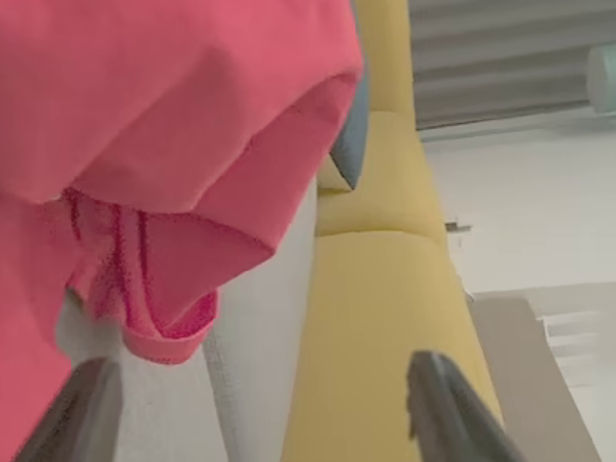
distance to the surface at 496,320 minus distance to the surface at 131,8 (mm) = 1829
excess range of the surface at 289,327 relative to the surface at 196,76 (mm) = 837
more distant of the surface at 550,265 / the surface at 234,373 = surface at 550,265
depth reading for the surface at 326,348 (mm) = 1259
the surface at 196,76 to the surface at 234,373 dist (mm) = 595
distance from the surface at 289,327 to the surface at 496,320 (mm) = 1117
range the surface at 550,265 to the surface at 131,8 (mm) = 2187
